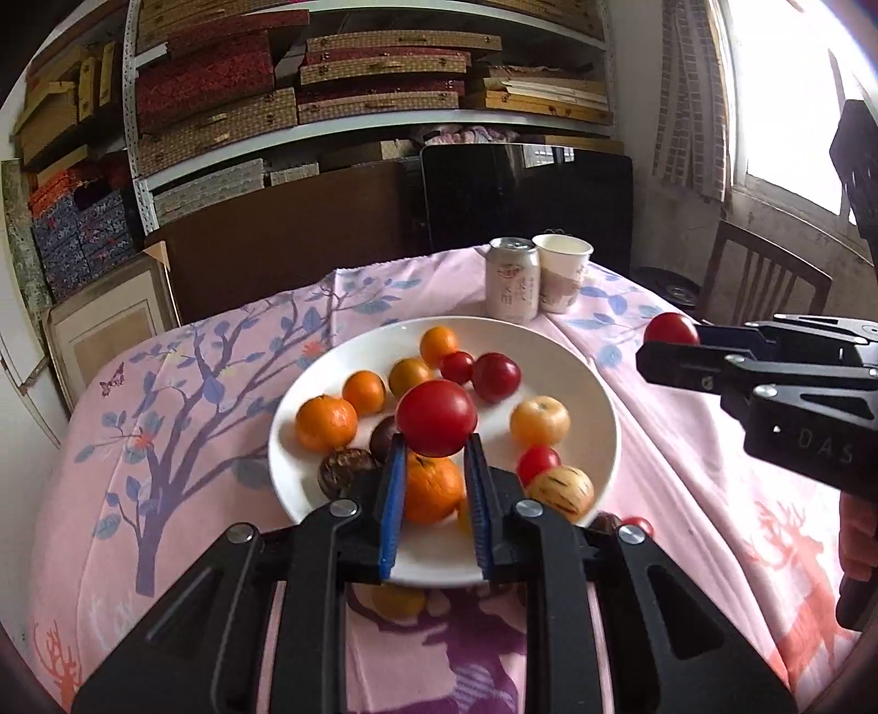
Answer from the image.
What distance separates the white plate at 434,556 from the camera? A rough figure will do. Tell me briefly.
Answer:
Close to 0.17 m.
how far is it the red round fruit at 437,415 to the can at 510,258
A rough figure will do. Tell me briefly.
Answer:
I'd say 0.27 m.
How far should the jaws open to grab the red round fruit at 437,415? A rough figure will do. Tell me briefly.
Answer:
I'd estimate 0.03 m.
Which has the lower depth value, the red round fruit at 437,415 or the paper cup at 565,256? Tell me briefly.
Answer:
It's the red round fruit.
